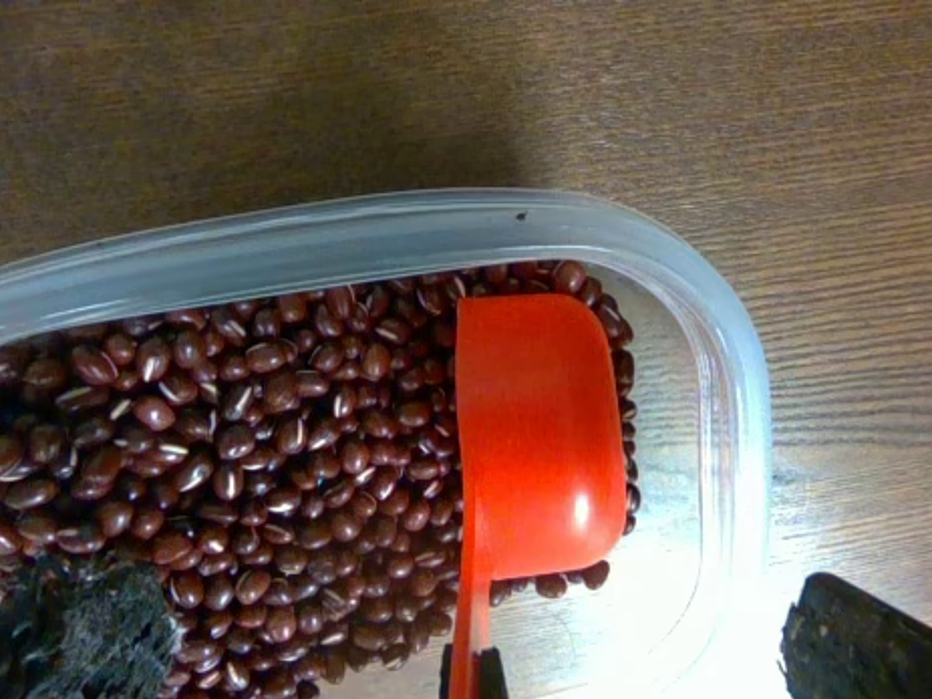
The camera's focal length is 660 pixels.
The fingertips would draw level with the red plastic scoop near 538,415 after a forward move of 3.7 centimeters.
